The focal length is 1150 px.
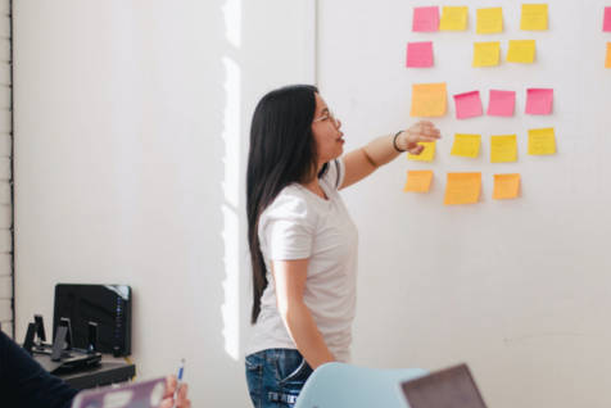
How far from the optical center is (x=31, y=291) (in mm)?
4423

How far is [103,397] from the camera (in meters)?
1.85

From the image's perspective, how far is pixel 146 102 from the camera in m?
4.21

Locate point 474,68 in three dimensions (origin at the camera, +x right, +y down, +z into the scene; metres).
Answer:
(0.54, -0.43, 3.69)

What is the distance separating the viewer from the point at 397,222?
3.79m

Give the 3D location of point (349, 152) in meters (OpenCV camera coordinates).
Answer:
(0.14, -0.17, 3.73)

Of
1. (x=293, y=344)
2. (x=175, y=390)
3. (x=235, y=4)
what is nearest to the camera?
(x=175, y=390)

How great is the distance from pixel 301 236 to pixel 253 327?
603 millimetres

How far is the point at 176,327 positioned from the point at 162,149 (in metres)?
0.65

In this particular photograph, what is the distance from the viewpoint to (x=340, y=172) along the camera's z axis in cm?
357

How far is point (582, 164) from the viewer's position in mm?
3564

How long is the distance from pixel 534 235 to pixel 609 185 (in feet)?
0.90

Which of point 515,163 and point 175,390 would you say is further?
point 515,163

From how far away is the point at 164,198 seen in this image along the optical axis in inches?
165

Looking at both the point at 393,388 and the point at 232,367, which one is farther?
the point at 232,367

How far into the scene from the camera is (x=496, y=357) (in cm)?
366

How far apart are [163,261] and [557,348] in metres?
1.46

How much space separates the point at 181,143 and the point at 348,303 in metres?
1.09

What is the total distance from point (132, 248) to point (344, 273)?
1166 mm

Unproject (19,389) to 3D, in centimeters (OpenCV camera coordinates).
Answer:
(-66, 43, 263)

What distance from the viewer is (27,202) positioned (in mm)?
4428

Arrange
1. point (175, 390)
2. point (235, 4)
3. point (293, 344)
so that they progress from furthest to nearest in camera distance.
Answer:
point (235, 4) > point (293, 344) > point (175, 390)

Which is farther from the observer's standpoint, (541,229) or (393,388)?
(541,229)
